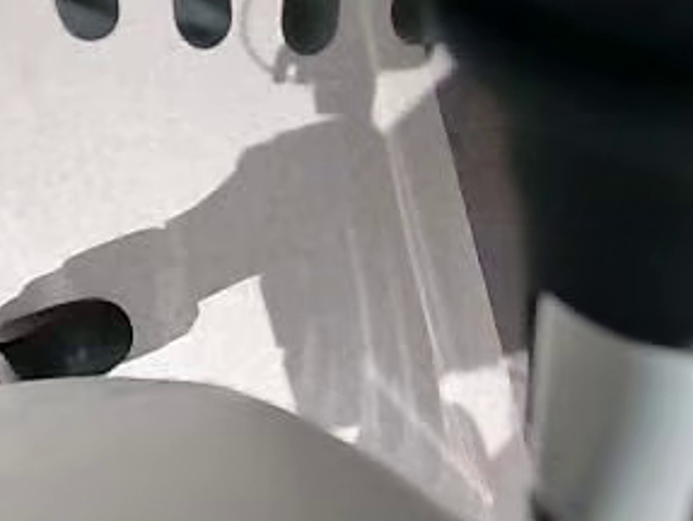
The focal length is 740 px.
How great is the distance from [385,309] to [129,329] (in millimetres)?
253

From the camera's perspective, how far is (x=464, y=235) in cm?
78.8

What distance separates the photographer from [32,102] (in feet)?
2.163

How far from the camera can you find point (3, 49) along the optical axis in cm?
65.9

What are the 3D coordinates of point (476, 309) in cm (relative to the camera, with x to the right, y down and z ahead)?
(13.1, 5.1, 78.0)

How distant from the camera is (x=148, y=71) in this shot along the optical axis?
2.310ft

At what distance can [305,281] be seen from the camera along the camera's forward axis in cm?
71.9

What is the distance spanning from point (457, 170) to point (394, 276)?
135 millimetres

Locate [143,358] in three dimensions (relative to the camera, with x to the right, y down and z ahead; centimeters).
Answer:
(-18.4, 8.8, 64.9)

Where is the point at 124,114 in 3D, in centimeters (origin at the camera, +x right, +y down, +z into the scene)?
(-21.1, -13.9, 68.8)

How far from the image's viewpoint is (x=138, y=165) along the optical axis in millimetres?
683

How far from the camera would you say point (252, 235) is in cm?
70.9

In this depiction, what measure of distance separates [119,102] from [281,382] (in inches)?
12.07

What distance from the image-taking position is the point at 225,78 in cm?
73.0

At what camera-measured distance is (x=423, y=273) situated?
0.766 metres

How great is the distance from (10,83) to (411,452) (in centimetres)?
51.1

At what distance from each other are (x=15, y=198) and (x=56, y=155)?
5.5 cm

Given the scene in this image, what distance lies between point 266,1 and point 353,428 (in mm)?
435
